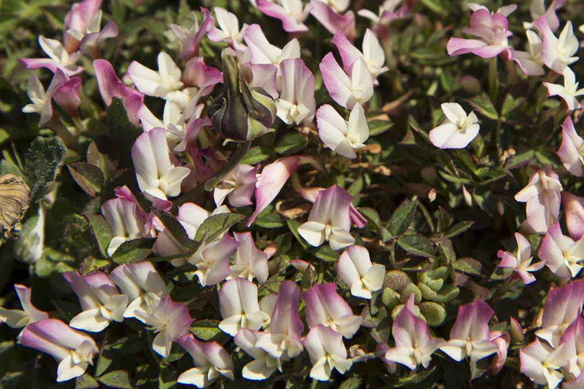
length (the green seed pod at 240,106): 1.5 cm
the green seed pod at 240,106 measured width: 1.0 cm
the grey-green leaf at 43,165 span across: 0.7 cm
